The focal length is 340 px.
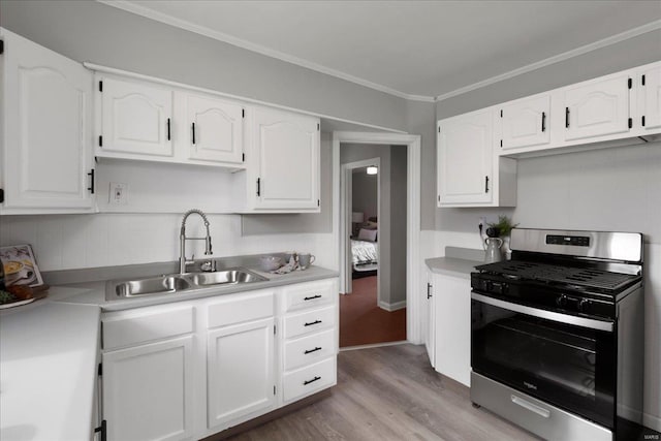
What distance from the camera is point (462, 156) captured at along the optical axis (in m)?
2.71

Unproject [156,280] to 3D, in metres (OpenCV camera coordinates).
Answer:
(-1.09, 0.38, 2.10)

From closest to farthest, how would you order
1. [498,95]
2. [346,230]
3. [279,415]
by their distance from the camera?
[279,415]
[498,95]
[346,230]

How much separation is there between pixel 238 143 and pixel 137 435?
166cm

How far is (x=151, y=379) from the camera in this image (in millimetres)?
1650

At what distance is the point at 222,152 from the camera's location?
6.90 ft

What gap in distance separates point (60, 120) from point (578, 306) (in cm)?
269

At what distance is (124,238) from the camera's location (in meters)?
2.05

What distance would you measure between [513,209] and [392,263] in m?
1.90

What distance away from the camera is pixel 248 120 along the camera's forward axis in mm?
2209

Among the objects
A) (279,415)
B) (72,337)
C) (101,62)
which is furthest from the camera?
(279,415)

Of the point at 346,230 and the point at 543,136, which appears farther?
the point at 346,230

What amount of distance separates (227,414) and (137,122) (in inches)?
66.7

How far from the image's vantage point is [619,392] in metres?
1.69

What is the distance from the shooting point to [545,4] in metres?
1.83

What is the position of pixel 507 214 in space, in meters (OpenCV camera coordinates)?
(1.45, -0.05, 2.74)

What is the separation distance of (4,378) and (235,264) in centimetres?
163

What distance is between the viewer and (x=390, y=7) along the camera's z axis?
1.89 metres

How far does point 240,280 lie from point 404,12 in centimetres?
196

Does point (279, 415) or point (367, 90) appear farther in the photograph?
point (367, 90)

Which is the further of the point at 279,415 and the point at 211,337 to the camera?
the point at 279,415

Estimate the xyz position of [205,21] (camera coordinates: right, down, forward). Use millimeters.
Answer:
(-759, -1206, 2029)

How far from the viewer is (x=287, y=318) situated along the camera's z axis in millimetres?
2125
